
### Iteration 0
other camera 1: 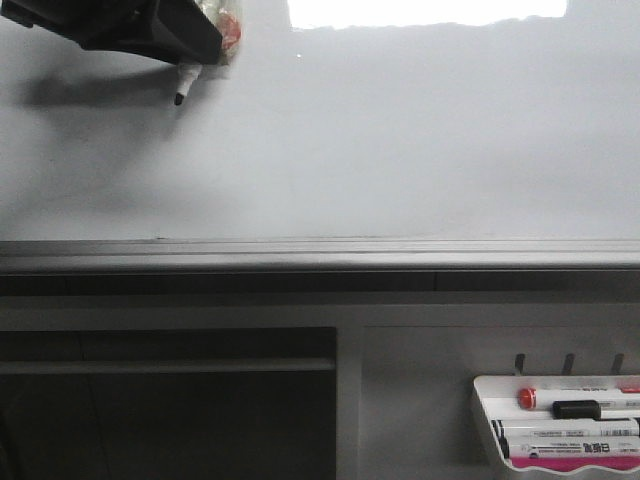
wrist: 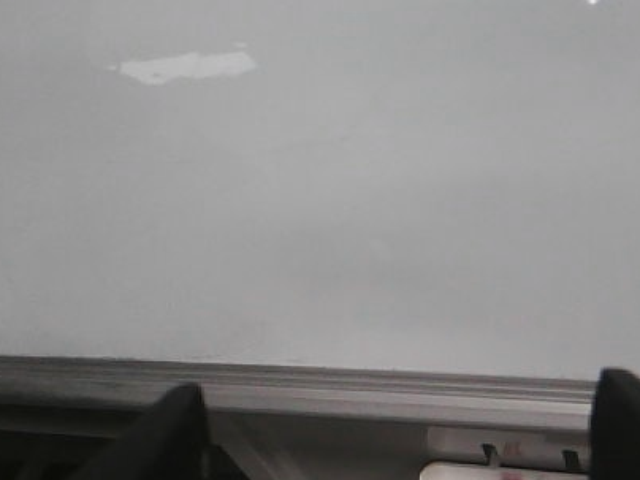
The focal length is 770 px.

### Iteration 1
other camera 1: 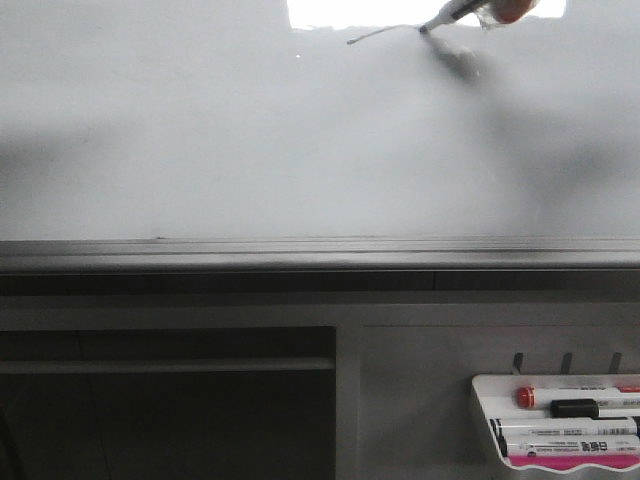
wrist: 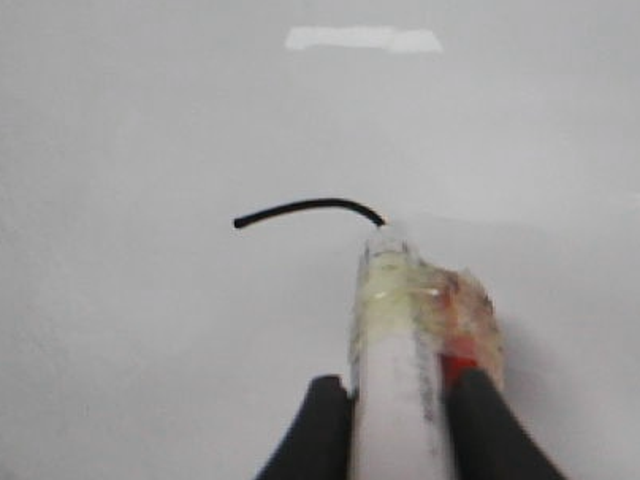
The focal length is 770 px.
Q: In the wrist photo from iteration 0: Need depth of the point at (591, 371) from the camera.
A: 26.1cm.
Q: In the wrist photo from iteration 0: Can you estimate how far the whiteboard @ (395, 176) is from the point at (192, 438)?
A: That's roughly 17.9cm.
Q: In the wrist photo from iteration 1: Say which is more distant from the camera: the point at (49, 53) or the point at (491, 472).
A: It would be the point at (49, 53).
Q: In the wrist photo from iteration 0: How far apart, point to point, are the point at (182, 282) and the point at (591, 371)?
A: Straight line: 16.3cm.
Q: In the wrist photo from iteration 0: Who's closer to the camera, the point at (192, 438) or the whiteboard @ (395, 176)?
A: The point at (192, 438) is closer to the camera.
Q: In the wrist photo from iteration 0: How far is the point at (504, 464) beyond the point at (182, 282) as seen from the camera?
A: My estimate is 7.9cm.
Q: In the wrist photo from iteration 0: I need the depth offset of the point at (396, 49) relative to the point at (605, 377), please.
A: It's 15.3cm farther away.
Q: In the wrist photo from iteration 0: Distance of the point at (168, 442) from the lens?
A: 9.8cm, roughly.
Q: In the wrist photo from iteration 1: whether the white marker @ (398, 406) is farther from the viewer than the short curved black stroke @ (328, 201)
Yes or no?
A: no
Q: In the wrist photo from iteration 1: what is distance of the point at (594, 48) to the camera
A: 16.8cm or so.
